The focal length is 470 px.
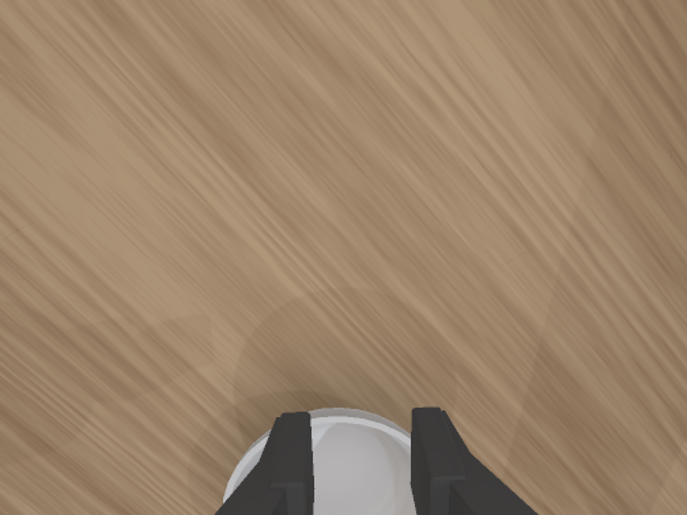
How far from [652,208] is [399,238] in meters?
0.119

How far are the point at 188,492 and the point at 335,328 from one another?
122mm

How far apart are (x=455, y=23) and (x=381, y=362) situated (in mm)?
158

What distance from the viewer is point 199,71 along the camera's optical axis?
0.663ft

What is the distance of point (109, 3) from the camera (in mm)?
196

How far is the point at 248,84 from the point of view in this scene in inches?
8.02

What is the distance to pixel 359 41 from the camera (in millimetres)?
200

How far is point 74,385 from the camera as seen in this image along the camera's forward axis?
235 mm

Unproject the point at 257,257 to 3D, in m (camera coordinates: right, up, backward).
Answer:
(-0.040, 0.000, -0.221)

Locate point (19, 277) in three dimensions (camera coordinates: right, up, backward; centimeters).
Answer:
(-15.3, -1.0, -22.2)

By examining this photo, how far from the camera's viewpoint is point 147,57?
201 millimetres

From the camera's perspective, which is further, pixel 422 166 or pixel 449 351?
pixel 449 351

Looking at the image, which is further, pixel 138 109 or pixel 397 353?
pixel 397 353

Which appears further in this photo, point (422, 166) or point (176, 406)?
point (176, 406)

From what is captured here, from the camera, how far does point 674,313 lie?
231 millimetres

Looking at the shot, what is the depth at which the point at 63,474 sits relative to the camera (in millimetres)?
247

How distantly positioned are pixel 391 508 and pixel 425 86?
21.1 cm
